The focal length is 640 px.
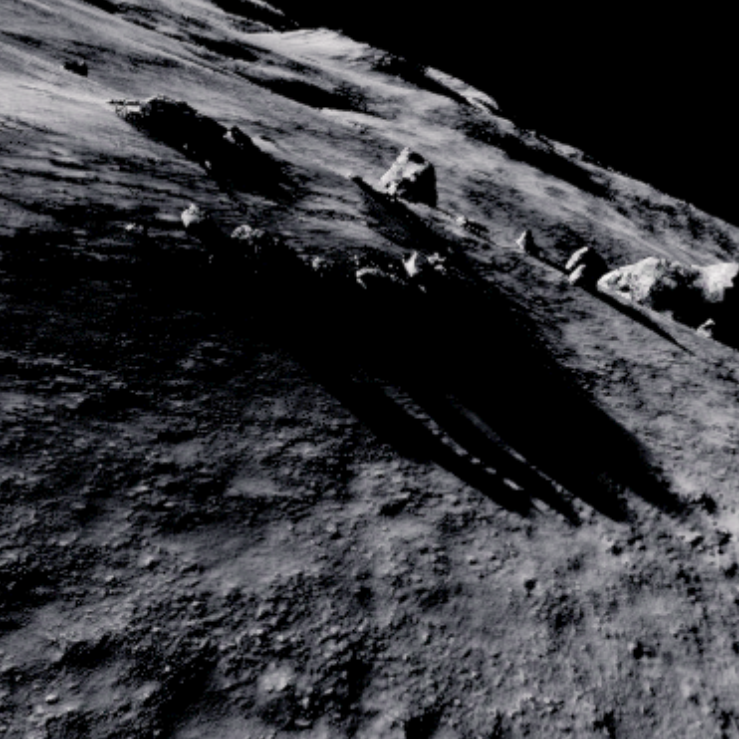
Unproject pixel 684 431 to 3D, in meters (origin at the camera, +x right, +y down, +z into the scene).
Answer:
(11.63, 2.17, 23.08)

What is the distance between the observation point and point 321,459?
12778 millimetres

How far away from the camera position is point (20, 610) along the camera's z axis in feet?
25.3

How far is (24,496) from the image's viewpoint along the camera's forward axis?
888 centimetres

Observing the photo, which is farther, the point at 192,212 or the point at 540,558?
the point at 192,212

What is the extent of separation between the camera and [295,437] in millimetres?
12985

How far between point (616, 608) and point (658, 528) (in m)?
4.29

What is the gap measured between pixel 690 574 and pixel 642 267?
4267cm

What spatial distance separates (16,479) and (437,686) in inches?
248

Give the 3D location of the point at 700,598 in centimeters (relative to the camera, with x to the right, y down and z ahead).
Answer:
(720, 485, 1403)

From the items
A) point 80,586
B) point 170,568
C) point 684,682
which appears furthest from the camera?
point 684,682

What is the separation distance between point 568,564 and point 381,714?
19.5ft

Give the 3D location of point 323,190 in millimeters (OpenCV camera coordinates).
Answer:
(-1789, -7432, 25548)

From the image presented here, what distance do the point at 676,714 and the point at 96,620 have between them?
894cm

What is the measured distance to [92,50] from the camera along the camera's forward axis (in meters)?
67.4

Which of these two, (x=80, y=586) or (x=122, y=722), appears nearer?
(x=122, y=722)

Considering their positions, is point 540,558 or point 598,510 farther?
point 598,510

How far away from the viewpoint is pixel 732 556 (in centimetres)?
1627

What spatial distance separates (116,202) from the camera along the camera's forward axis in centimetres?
1677

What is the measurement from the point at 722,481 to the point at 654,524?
19.9 feet

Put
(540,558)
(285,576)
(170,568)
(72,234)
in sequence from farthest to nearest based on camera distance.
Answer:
(72,234)
(540,558)
(285,576)
(170,568)

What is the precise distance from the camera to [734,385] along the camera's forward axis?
32186mm

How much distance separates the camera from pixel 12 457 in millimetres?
9283
